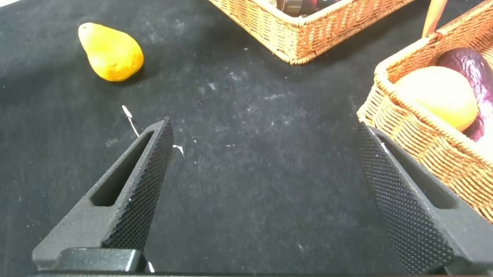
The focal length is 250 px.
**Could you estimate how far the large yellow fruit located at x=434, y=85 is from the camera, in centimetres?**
22.0 centimetres

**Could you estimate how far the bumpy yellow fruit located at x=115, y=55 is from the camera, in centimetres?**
34.3 centimetres

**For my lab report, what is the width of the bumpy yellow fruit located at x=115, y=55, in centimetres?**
6.6 centimetres

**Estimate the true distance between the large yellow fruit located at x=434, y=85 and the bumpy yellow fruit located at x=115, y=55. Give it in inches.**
14.7 inches

